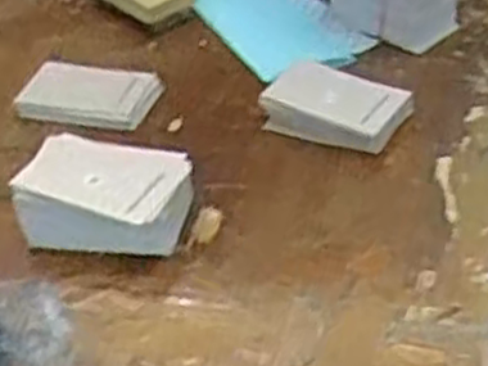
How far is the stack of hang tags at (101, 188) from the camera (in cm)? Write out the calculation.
Edge pixels: (8, 185), (193, 199)
Real size ≈ 10.2 cm
Size in pixels = √((193 − 8)² + (199 − 185)²) = 186 px
Focal length ≈ 960 px
Distance = focal length × real size / size in pixels = 960 × 10.2 / 186 = 52.6 cm
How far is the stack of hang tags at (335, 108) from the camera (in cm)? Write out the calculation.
Edge pixels: (262, 91), (401, 125)
Real size ≈ 9.2 cm
Size in pixels = √((401 − 262)² + (125 − 91)²) = 143 px
Distance = focal length × real size / size in pixels = 960 × 9.2 / 143 = 61.8 cm
